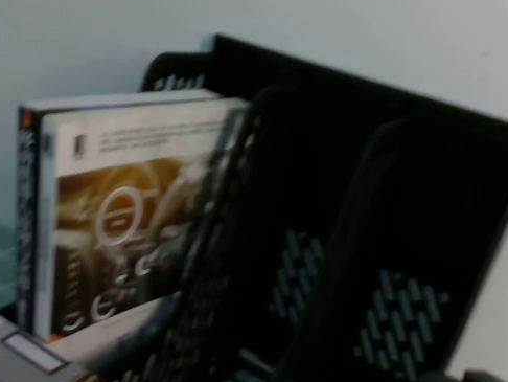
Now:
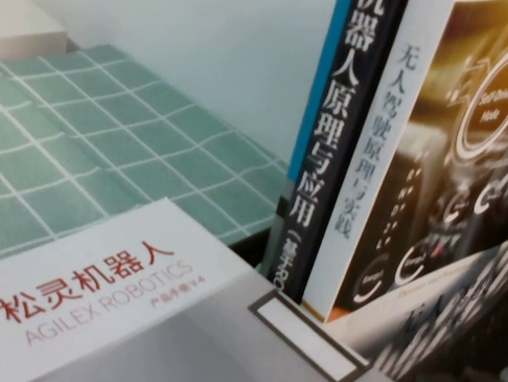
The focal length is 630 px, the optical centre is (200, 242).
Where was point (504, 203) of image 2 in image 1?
[161, 268]
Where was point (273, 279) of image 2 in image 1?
[18, 324]
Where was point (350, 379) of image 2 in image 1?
[57, 369]
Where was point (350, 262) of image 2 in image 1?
[51, 306]
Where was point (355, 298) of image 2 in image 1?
[65, 327]
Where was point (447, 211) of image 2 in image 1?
[116, 275]
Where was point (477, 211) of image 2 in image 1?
[139, 274]
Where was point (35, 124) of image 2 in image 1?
out of view
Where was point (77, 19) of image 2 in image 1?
out of view
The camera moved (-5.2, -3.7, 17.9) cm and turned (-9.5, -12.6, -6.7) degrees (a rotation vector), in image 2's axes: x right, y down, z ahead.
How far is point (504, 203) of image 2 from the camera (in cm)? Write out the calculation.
Match in image 1: (161, 268)
Lens distortion: small
With the camera's turn undone = (161, 268) rotated by (9.5, 12.6, 6.7) degrees = (304, 166)
Disparity in x = 304 - 504 = -200 px
Pixels from centre = 304 - 200 = 104 px
Depth = (focal length × move right - pixels from centre × move ahead) / disparity = (630 × (-5.2) - 104 × 17.9) / (-200) = (-3276 - 1861.6) / (-200) = -5137.6 / (-200) = 25.7 cm
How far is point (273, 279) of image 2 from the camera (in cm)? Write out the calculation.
Match in image 1: (18, 324)
Lens distortion: small
With the camera's turn undone = (18, 324) rotated by (9.5, 12.6, 6.7) degrees = (160, 205)
Disparity in x = 160 - 273 = -113 px
Pixels from centre = 160 - 200 = -40 px
Depth = (focal length × move right - pixels from centre × move ahead) / disparity = (630 × (-5.2) - (-40) × 17.9) / (-113) = (-3276 - (-716)) / (-113) = -2560 / (-113) = 22.7 cm
